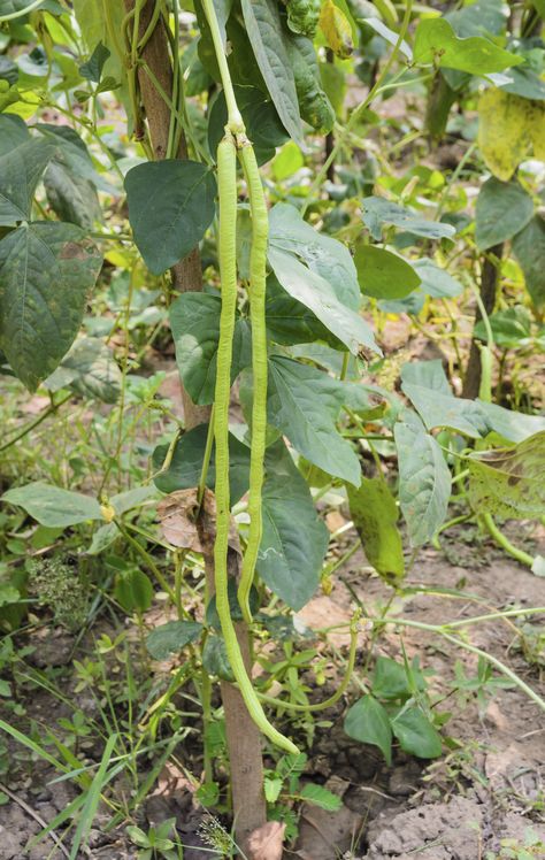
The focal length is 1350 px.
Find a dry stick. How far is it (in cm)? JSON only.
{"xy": [489, 307], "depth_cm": 174.9}
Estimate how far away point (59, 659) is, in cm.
140.1
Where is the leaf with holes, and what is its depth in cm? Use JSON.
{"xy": [421, 480], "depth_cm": 107.9}
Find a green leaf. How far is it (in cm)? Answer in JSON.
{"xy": [290, 531], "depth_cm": 102.8}
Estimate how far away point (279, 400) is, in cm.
98.8
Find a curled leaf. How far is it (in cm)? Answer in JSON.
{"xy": [192, 521], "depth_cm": 102.4}
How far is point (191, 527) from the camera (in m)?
1.022
